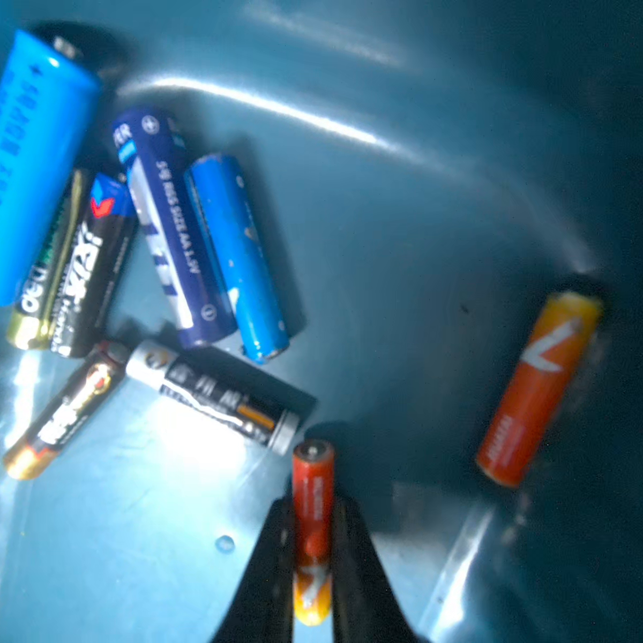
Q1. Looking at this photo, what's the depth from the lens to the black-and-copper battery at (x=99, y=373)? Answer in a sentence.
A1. The estimated depth of the black-and-copper battery at (x=99, y=373) from the camera is 88 millimetres.

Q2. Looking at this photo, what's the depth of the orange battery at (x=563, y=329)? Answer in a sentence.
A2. The estimated depth of the orange battery at (x=563, y=329) from the camera is 78 millimetres.

